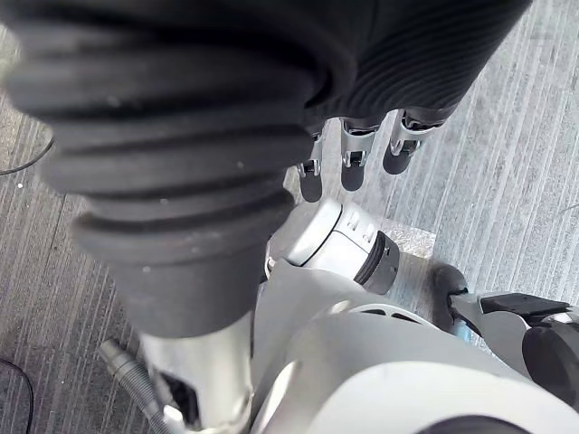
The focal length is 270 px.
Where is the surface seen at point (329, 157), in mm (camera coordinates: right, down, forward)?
(98, -144, 565)

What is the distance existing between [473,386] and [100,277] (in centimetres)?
62.3

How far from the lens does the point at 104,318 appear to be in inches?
21.17

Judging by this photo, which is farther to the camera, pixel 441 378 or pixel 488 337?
pixel 488 337

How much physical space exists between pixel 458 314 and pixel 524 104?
1.486 ft

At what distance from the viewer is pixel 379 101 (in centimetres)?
9.0

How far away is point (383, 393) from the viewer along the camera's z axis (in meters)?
0.06

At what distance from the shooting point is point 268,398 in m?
0.08

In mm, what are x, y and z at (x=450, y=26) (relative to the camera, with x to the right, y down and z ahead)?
(38, -46, 62)

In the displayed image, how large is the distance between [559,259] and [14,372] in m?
1.15

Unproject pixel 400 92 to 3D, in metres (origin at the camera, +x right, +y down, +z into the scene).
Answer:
(0.037, -0.042, 0.086)

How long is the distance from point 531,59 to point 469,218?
0.35 metres

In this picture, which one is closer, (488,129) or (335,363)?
(335,363)

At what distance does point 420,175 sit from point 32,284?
0.80 m

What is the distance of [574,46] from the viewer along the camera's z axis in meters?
0.56

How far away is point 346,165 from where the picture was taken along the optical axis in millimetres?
176

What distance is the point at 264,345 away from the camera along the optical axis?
0.12m

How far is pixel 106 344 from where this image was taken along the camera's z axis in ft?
1.71

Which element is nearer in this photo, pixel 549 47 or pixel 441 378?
pixel 441 378

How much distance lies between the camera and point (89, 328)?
0.54 meters
